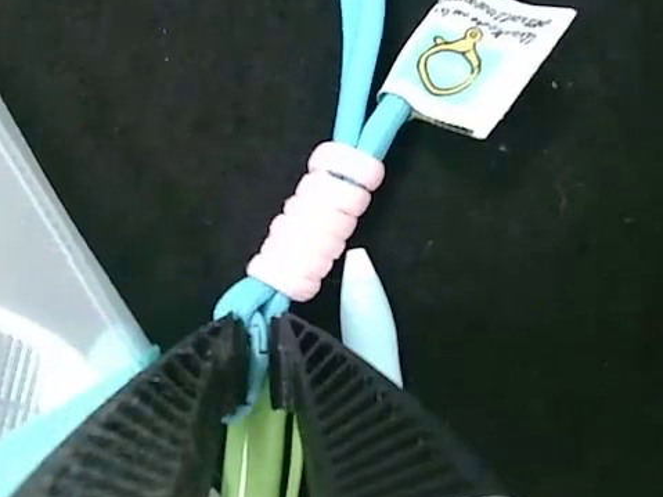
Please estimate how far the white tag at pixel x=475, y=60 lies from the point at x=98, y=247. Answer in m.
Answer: 0.093 m.
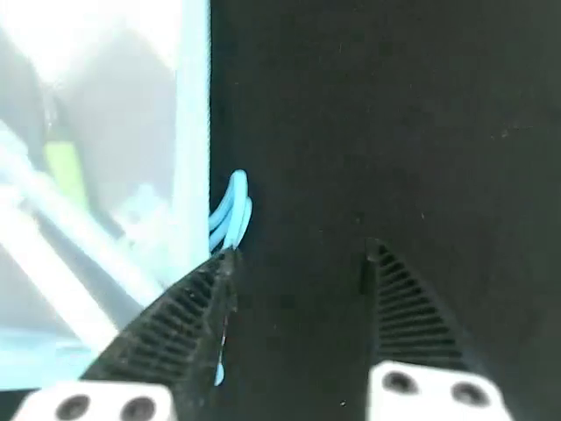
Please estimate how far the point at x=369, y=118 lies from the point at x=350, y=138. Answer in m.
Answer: 0.019 m.
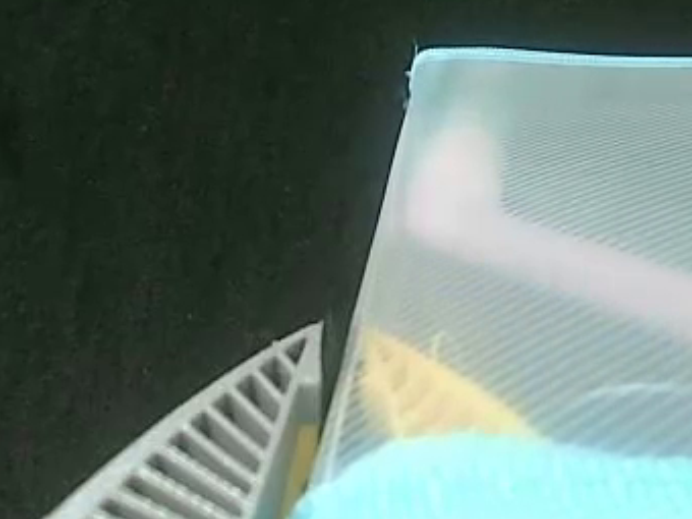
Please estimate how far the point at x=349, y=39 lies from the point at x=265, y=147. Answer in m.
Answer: 0.036 m.
